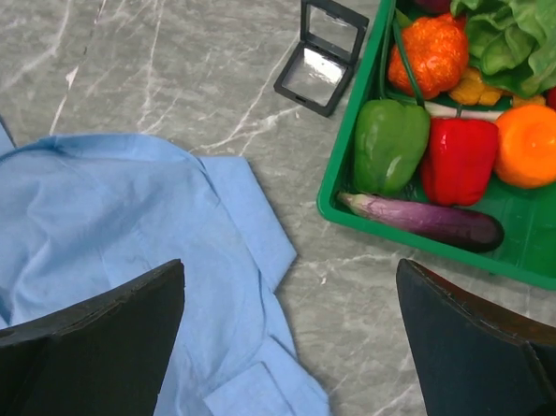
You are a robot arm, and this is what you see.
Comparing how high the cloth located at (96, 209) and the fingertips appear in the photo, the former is higher.
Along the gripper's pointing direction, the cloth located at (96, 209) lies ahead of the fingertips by 17.0 cm.
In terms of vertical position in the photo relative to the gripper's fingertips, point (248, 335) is further down.
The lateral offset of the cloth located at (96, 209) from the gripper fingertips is 21.0 cm to the left.
